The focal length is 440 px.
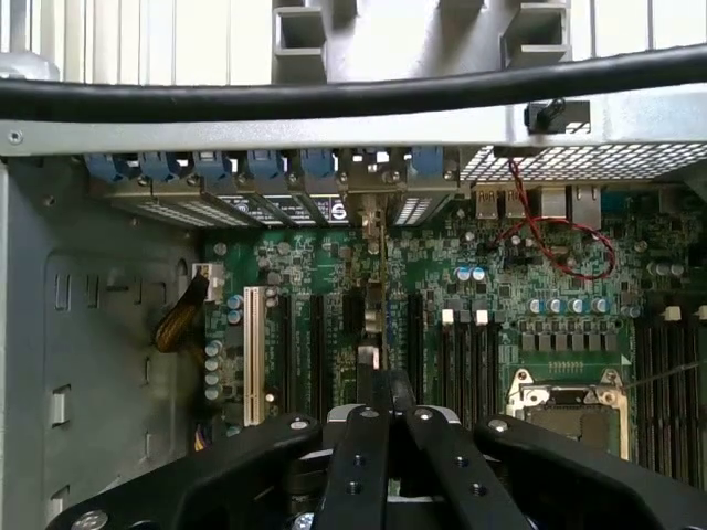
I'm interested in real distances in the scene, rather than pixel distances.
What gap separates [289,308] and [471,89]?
0.608 feet

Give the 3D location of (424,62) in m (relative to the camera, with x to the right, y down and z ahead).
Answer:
(0.050, -0.143, 0.298)

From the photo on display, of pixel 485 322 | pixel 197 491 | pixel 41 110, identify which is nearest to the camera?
pixel 197 491

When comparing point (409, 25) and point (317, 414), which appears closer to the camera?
point (317, 414)

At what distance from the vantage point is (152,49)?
0.304 metres

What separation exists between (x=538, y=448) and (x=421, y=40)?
0.930 ft

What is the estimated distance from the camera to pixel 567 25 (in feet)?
0.849

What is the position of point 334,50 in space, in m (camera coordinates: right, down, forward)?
(-0.013, -0.152, 0.299)

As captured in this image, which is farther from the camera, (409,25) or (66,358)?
(409,25)

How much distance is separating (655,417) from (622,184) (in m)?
0.148

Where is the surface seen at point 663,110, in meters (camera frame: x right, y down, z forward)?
(0.092, -0.047, 0.128)

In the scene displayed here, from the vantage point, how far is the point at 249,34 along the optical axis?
303 mm

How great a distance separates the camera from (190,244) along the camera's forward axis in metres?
0.279

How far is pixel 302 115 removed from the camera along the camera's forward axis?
129 millimetres

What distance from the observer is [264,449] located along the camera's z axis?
9.5 cm

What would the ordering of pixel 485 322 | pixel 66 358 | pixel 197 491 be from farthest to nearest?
pixel 485 322 > pixel 66 358 > pixel 197 491

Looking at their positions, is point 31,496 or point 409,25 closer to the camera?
point 31,496

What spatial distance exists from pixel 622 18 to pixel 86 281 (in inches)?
14.65

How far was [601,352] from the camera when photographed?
273 millimetres

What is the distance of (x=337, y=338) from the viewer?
28.0cm

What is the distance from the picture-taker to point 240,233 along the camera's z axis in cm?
28.6

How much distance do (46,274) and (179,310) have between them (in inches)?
2.71

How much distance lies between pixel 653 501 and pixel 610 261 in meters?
0.232
